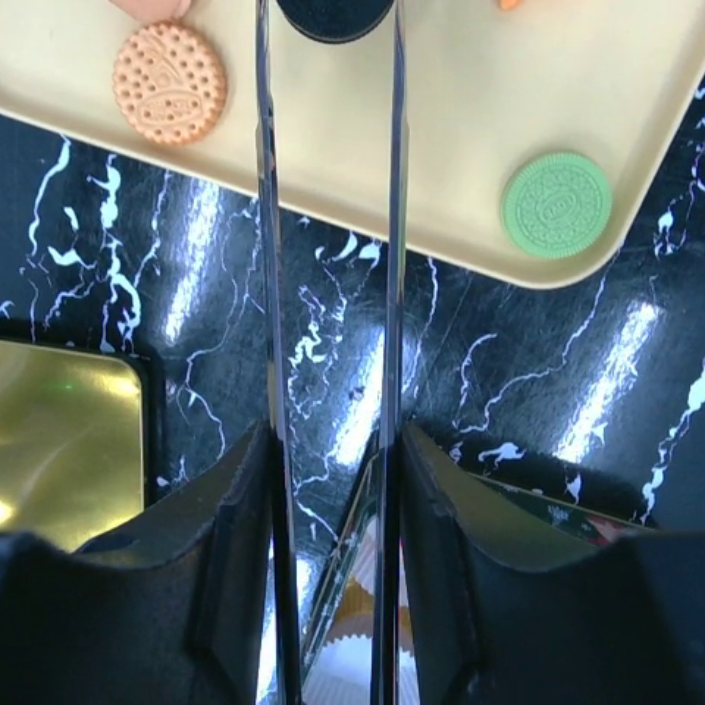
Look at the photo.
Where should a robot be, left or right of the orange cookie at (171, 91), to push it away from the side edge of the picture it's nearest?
Left.
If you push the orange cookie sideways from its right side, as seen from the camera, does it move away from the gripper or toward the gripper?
Away from the gripper.
